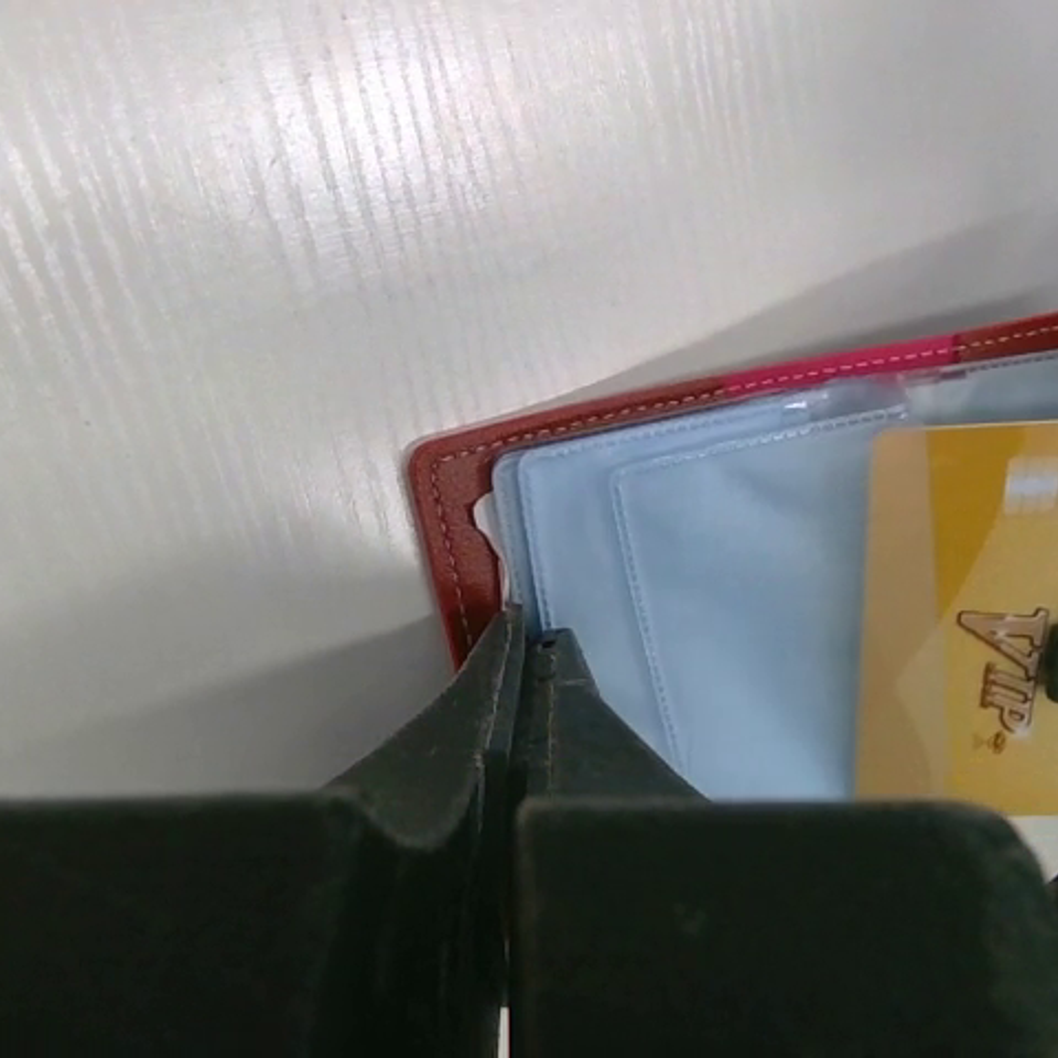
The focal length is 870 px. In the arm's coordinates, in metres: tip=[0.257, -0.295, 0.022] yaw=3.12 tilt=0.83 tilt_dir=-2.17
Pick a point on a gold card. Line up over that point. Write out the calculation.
Gold card: pixel (1003, 629)
Going straight down, the gripper lands at: (518, 634)
Error right in the image: about 0.072 m
Error up in the image: about 0.002 m
Image right, in the arm's axes = (cos(yaw), sin(yaw)) = (cos(3.12), sin(3.12)) = (-1.000, 0.022)
Image up, in the arm's axes = (-sin(yaw), cos(yaw)) = (-0.022, -1.000)
Move = error right * image right + error up * image up = 0.072 * (-1.000, 0.022) + 0.002 * (-0.022, -1.000) = (-0.072, 0.000) m
Target = tip + move = (0.257, -0.295) + (-0.072, 0.000) = (0.185, -0.295) m
Distance to move = sqrt((-0.072)^2 + 0.000^2) = 0.072 m
Lined up before the move (within 0.02 m)? 0.072 >= 0.02, so no
